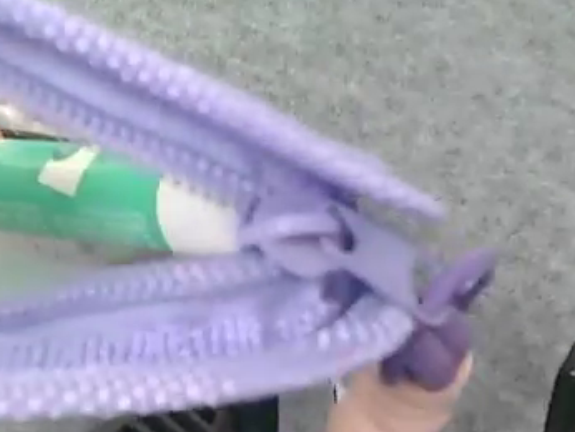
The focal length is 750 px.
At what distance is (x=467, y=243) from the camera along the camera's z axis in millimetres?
272

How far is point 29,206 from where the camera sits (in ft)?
0.482

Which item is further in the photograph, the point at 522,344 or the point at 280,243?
the point at 522,344

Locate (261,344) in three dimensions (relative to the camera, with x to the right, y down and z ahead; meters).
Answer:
(-0.003, 0.015, 0.088)

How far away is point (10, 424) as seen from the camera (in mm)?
224

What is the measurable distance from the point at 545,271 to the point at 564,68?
10.8 centimetres

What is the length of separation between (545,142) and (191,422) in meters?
0.239

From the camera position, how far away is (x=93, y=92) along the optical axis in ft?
0.280

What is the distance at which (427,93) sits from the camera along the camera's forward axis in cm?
31.2

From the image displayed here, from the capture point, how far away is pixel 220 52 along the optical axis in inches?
12.41

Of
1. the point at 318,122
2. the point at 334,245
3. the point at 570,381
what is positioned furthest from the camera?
the point at 318,122

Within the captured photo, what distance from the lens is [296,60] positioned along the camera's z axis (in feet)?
1.038

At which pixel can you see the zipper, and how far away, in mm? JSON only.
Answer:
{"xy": [118, 309], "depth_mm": 95}

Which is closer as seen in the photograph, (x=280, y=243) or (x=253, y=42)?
(x=280, y=243)

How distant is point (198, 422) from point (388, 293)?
34 millimetres

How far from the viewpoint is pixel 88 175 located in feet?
0.454

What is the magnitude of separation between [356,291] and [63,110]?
4.0cm

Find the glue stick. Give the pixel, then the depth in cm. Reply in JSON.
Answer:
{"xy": [68, 195], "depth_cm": 14.1}

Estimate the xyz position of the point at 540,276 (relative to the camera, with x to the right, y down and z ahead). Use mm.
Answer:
(92, 22, 266)
